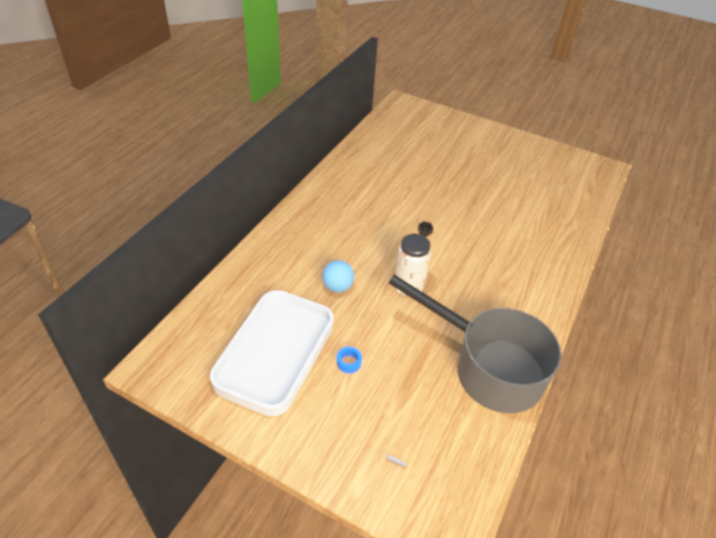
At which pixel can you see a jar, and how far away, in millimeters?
[413, 260], 1172 millimeters

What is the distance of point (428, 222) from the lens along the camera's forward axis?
1396 mm

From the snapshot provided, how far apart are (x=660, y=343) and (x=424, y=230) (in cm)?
151.1

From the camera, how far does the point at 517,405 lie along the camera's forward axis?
105.8 centimetres

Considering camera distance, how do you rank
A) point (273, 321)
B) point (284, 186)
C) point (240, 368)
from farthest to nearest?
point (284, 186) > point (273, 321) > point (240, 368)

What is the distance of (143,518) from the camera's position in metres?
1.813

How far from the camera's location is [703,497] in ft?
6.445

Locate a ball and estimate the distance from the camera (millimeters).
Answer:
(338, 276), 1206 millimeters

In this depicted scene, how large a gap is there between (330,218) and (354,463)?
24.05 inches

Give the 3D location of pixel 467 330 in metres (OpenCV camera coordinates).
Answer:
(0.198, 0.112, 1.081)

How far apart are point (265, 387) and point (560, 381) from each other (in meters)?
1.499

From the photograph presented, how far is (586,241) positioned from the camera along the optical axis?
140.3cm

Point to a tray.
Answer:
[272, 353]

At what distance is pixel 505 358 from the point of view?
45.49 inches

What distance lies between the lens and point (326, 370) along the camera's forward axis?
1.119 metres

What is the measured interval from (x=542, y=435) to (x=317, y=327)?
124.3cm

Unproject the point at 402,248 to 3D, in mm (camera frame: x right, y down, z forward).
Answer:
(88, -40, 1174)

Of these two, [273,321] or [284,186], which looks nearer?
[273,321]

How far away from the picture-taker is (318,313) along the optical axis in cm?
120.5

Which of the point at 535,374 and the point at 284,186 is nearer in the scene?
the point at 535,374
